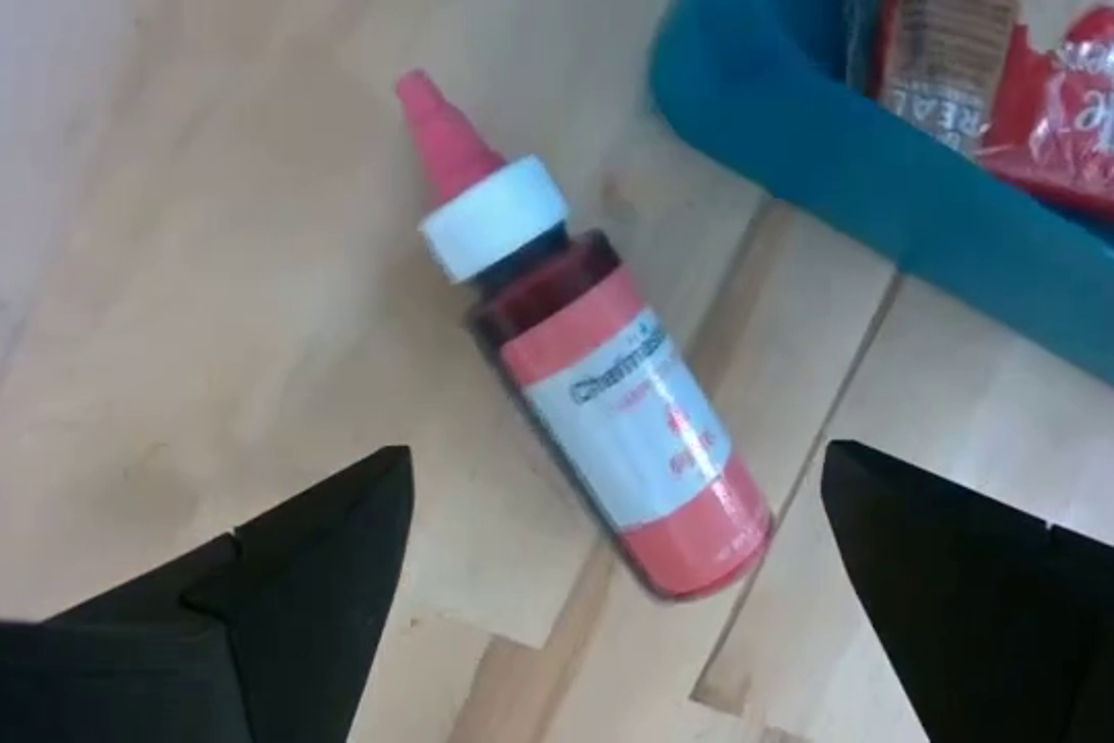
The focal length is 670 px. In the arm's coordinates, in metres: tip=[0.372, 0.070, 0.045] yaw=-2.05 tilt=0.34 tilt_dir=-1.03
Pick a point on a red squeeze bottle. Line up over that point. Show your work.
Red squeeze bottle: at (597, 386)
Spot straight below the gripper: (608, 454)
Gap right in the image ≈ -0.003 m
Gap up in the image ≈ 0.013 m
Image right, in the arm's axes = (cos(yaw), sin(yaw)) = (cos(-2.05), sin(-2.05)) = (-0.461, -0.887)
Image up, in the arm's axes = (-sin(yaw), cos(yaw)) = (0.887, -0.461)
Move = gap right * image right + gap up * image up = -0.003 * (-0.461, -0.887) + 0.013 * (0.887, -0.461) = (0.013, -0.003) m
Target = tip + move = (0.372, 0.070) + (0.013, -0.003) = (0.385, 0.067) m
Length of the move = sqrt(0.013^2 + (-0.003)^2) = 0.013 m
Lined up before the move (within 0.02 m)? 0.013 < 0.02, so yes
